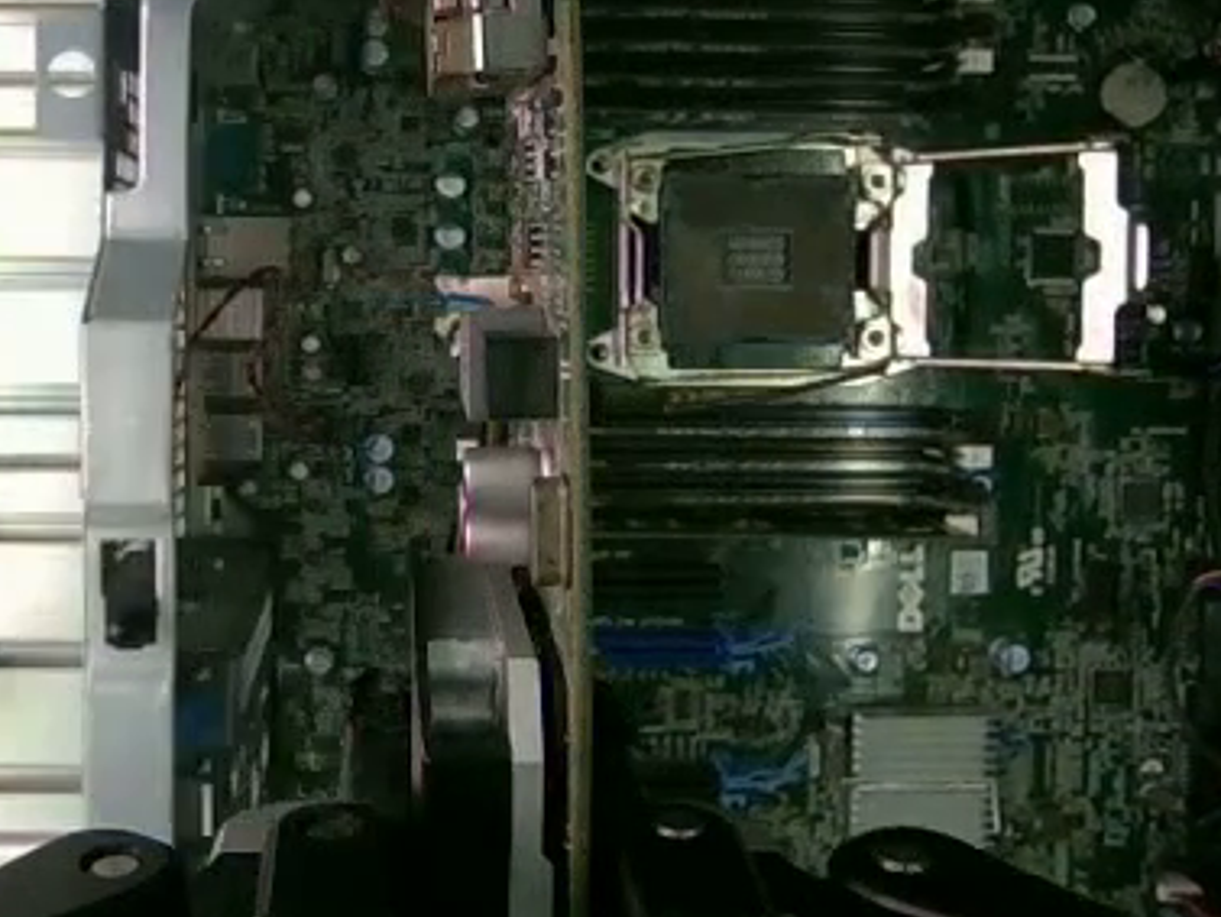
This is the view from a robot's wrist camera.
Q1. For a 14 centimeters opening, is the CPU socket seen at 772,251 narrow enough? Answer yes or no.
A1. Yes.

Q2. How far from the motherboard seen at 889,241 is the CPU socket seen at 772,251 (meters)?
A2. Roughly 0.033 meters.

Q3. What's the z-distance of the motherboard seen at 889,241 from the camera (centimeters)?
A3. Roughly 37.3 centimeters.

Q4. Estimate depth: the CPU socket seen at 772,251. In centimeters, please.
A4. Roughly 37.9 centimeters.

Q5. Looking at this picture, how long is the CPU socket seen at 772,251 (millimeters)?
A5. Roughly 139 millimeters.

